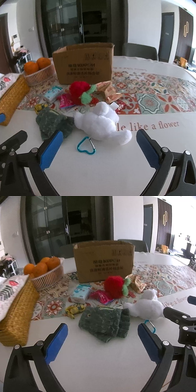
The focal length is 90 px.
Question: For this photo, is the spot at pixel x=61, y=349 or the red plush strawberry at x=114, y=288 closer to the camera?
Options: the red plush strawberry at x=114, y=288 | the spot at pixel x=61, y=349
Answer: the spot at pixel x=61, y=349

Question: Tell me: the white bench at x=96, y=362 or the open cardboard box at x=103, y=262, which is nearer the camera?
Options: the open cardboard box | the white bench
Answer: the white bench

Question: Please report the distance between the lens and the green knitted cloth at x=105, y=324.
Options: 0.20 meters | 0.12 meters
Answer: 0.20 meters

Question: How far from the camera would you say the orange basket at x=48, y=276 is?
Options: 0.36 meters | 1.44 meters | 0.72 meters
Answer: 0.36 meters

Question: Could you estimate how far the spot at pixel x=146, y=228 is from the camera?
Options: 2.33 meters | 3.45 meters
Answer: 2.33 meters

